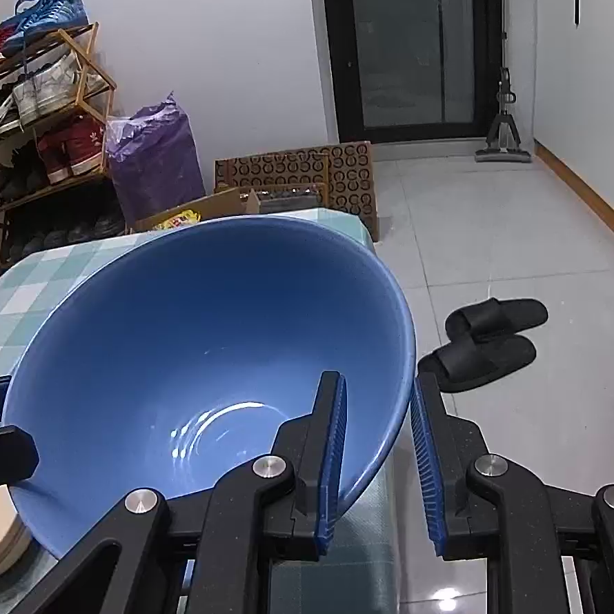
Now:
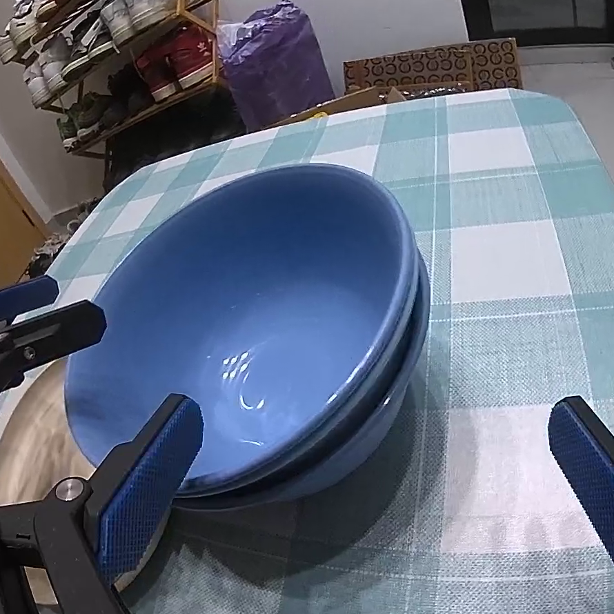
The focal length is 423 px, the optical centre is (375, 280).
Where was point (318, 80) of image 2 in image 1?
[190, 177]
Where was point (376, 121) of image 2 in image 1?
hidden
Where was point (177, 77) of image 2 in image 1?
[70, 163]
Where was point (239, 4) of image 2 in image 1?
[131, 95]
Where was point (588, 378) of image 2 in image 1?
hidden
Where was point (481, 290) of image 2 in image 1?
hidden
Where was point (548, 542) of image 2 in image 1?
hidden
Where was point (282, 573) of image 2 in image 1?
hidden
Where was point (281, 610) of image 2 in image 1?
hidden
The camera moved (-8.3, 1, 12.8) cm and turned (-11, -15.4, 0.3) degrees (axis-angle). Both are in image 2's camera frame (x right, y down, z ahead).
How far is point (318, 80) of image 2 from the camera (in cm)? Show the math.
Same point in image 1: (190, 177)
Lens distortion: too large to triangulate
Depth by eye ≈ 102.8 cm
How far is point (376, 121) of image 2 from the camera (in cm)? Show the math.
Same point in image 1: hidden, so can't triangulate
Depth by eye ≈ 47.3 cm
